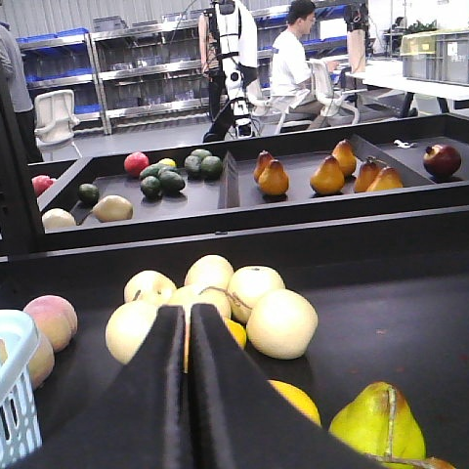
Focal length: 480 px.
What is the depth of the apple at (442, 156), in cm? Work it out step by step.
True size ≈ 7.3 cm
Endpoints: (442, 145), (442, 177)
Size in the image = 177 - 145 = 32 px
Distance = focal length * true size / size in the image = 480 * 7.3 / 32 = 109.5 cm
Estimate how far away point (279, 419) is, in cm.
7.1
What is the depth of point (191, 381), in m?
0.106
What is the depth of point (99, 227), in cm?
91.4
